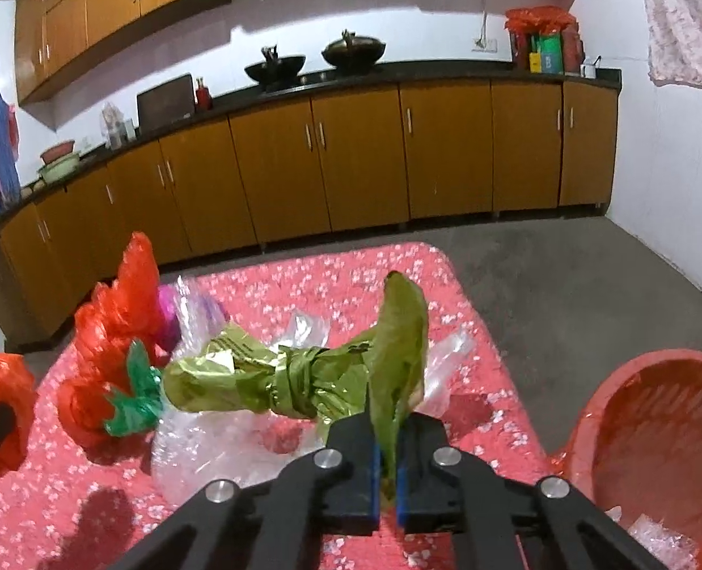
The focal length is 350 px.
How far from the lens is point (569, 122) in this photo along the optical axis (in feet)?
4.294

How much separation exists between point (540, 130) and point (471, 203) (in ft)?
1.672

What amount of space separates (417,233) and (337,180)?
1.503 ft

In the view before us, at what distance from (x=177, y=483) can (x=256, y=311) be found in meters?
0.240

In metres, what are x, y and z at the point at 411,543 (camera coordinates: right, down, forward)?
(0.029, 0.138, 0.147)

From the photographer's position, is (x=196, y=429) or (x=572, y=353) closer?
(x=196, y=429)

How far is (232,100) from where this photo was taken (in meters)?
1.776

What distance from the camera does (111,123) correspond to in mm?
1597

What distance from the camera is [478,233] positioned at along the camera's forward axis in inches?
61.88

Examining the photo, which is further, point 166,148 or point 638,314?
point 166,148

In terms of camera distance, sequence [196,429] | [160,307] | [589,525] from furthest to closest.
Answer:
[160,307] > [196,429] > [589,525]

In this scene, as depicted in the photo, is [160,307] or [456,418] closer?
[456,418]

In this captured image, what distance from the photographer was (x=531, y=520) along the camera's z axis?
0.056 meters

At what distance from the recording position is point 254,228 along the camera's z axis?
1645 mm

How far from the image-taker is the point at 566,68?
138.8cm

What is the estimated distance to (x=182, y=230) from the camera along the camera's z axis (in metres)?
1.639

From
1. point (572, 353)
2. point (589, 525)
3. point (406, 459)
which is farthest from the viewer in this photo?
point (572, 353)

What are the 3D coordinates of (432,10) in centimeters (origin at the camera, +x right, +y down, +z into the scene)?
(41.6, -159.3, 150.2)

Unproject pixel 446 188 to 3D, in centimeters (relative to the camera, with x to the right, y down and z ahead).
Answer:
(43.7, -45.6, 154.1)

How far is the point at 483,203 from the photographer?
157.4cm

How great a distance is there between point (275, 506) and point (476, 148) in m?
1.629

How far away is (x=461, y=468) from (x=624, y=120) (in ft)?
6.463

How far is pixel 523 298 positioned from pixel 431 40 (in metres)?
1.551
